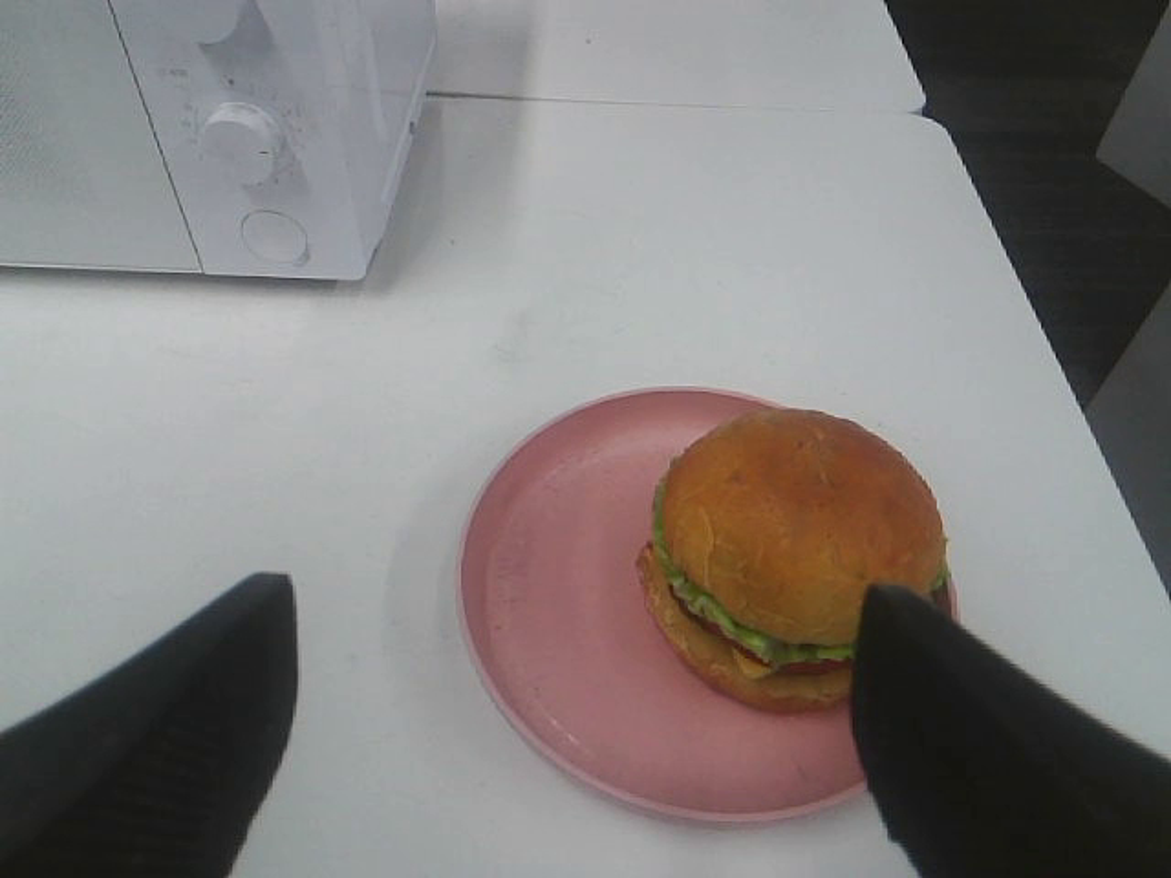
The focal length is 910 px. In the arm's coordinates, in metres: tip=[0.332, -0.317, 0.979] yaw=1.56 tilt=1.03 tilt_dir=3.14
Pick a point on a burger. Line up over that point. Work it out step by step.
Burger: at (800, 551)
Spot straight below the gripper: below the picture
Offset right in the picture ~ 0.076 m
Offset up in the picture ~ 0.102 m
Picture right, in the arm's axes = (cos(yaw), sin(yaw)) = (cos(1.56), sin(1.56)) = (0.011, 1.000)
Picture up, in the arm's axes = (-sin(yaw), cos(yaw)) = (-1.000, 0.011)
Move = offset right * picture right + offset up * picture up = 0.076 * (0.011, 1.000) + 0.102 * (-1.000, 0.011) = (-0.101, 0.077) m
Goal = tip + move = (0.332, -0.317) + (-0.101, 0.077) = (0.231, -0.240) m
Length of the move = sqrt((-0.101)**2 + 0.077**2) = 0.127 m
Lined up before the move (within 0.02 m)? 0.127 >= 0.02, so no
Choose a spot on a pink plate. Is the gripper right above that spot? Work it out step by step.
Pink plate: at (551, 606)
Spot straight below the gripper: below the picture
Offset right in the picture ~ -0.009 m
Offset up in the picture ~ 0.124 m
Picture right, in the arm's axes = (cos(yaw), sin(yaw)) = (cos(1.56), sin(1.56)) = (0.011, 1.000)
Picture up, in the arm's axes = (-sin(yaw), cos(yaw)) = (-1.000, 0.011)
Move = offset right * picture right + offset up * picture up = -0.009 * (0.011, 1.000) + 0.124 * (-1.000, 0.011) = (-0.124, -0.008) m
Goal = tip + move = (0.332, -0.317) + (-0.124, -0.008) = (0.208, -0.325) m
Length of the move = sqrt((-0.124)**2 + (-0.008)**2) = 0.124 m
Lined up (within 0.02 m)? 0.124 >= 0.02, so no
